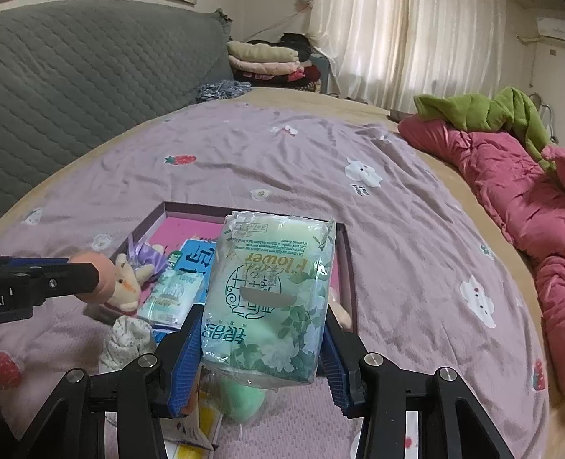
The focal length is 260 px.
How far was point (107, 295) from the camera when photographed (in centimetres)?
14.1

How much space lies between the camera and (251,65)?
1570 millimetres

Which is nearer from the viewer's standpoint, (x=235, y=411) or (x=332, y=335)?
(x=332, y=335)

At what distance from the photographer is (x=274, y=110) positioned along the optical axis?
3.140 ft

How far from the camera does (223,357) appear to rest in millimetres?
93

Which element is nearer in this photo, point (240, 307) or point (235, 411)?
point (240, 307)

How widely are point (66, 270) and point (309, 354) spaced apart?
13.7 cm

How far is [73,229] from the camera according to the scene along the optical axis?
0.340 m

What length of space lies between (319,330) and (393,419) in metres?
0.049

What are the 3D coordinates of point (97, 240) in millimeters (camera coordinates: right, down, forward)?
(-294, 15, 336)

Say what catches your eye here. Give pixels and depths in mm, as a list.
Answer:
- green plastic-wrapped tissue pack (272, 296): 102 mm

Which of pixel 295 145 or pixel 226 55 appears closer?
pixel 295 145

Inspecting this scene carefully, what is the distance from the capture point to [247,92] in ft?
4.554

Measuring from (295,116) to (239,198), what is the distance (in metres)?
0.592

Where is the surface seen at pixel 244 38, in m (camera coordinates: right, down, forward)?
(-0.330, -1.908, 2.029)

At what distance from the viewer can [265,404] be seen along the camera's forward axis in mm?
198

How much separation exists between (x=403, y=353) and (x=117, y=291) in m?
0.336

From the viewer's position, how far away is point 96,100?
0.596 meters
